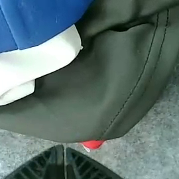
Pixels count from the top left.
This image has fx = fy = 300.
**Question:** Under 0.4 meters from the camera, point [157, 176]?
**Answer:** Yep

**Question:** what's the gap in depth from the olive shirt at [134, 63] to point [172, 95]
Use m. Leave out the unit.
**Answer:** 0.028

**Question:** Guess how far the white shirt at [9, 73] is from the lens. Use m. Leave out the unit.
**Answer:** 0.179

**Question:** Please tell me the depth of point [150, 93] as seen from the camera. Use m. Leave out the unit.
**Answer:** 0.183

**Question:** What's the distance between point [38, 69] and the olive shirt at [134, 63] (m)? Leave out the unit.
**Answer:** 0.058

